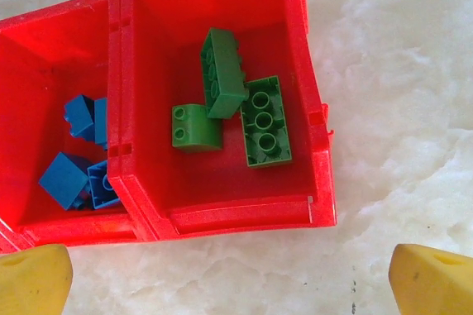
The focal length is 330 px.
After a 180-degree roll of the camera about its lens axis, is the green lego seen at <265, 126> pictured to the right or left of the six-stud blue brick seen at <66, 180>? Left
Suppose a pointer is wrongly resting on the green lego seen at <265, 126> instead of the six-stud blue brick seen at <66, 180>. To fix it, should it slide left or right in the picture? Left
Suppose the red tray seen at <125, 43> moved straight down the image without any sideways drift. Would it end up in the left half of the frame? Yes
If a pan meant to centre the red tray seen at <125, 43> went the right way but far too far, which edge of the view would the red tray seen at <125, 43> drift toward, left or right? Right
